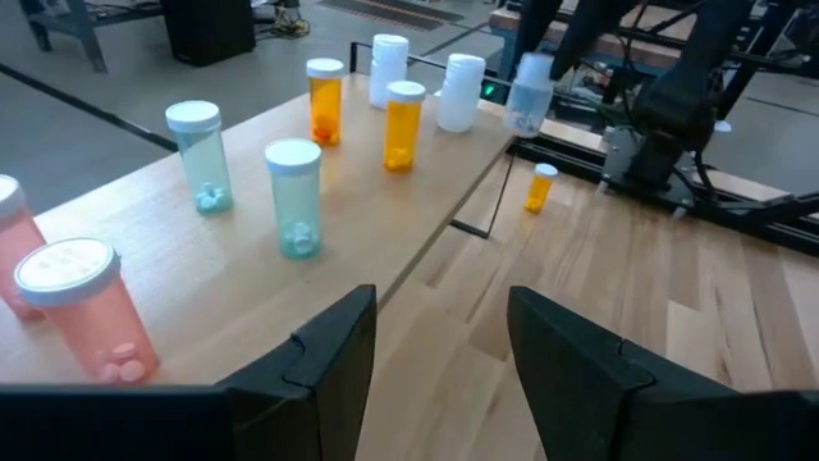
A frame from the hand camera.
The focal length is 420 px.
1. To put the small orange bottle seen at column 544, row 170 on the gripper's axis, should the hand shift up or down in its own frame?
down
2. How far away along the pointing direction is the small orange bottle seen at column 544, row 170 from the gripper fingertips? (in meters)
around 0.418 meters
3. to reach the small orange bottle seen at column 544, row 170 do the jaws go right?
yes
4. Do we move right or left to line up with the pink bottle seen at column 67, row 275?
left
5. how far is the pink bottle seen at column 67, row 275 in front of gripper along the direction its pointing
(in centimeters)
around 1.7 centimeters
